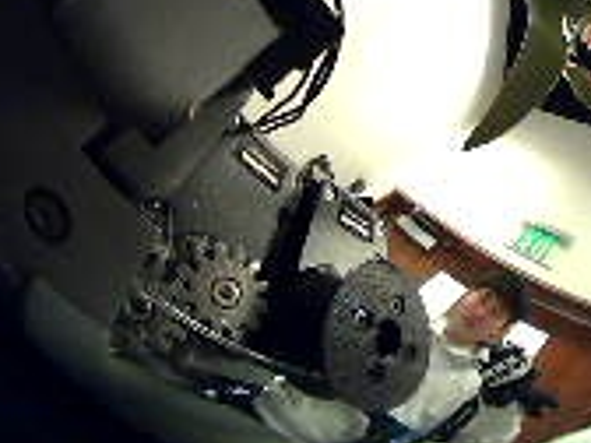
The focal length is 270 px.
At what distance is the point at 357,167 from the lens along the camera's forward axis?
166.5 cm

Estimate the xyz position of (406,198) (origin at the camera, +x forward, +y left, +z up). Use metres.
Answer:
(1.714, -0.668, 0.103)

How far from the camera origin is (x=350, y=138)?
58.81 inches

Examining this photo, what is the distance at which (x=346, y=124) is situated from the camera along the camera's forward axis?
1.413 m

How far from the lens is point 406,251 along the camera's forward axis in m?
1.624

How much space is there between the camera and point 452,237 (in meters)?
1.482

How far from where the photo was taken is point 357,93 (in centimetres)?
128.8

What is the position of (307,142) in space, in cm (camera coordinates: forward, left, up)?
(141.1, -5.8, 39.3)

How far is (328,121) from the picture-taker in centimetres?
135.5

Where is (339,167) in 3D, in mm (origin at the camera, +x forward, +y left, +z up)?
(1614, -249, 307)

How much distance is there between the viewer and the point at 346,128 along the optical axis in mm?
1432

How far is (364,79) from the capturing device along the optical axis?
1234mm
